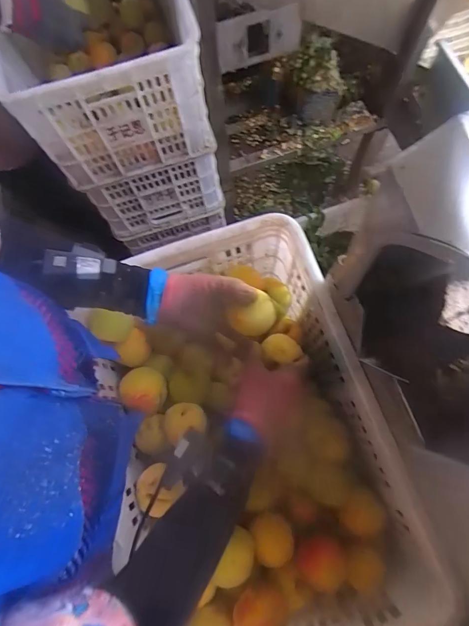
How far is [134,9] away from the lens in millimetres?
848

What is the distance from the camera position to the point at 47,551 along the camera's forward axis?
0.24 m

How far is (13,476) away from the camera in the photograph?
0.22 metres

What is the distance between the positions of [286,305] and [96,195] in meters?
0.60

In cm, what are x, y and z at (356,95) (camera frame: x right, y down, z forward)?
(39.7, -70.9, 115.7)

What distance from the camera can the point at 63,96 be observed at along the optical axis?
1.989 ft

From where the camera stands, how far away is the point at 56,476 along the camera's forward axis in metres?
0.25

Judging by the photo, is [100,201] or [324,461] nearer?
[324,461]

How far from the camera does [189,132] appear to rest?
766 mm

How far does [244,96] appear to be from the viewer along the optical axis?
3.786ft

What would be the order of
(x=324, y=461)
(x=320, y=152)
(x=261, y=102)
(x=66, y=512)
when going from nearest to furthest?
(x=66, y=512) → (x=324, y=461) → (x=261, y=102) → (x=320, y=152)

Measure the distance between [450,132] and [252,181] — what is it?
1.50 metres

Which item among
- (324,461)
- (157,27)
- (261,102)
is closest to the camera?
(324,461)

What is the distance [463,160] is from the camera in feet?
0.63

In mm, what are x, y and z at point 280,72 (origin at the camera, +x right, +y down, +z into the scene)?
(131, -676, 1003)

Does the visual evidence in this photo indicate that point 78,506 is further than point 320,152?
No

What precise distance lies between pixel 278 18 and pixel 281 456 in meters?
0.83

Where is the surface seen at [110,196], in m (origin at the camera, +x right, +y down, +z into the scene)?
(-0.307, -0.292, 0.912)

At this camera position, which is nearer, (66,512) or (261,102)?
(66,512)

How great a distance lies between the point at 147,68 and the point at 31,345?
1.759ft

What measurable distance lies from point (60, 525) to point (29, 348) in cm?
12.1

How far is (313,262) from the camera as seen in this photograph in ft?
1.63

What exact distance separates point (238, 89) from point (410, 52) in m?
0.53
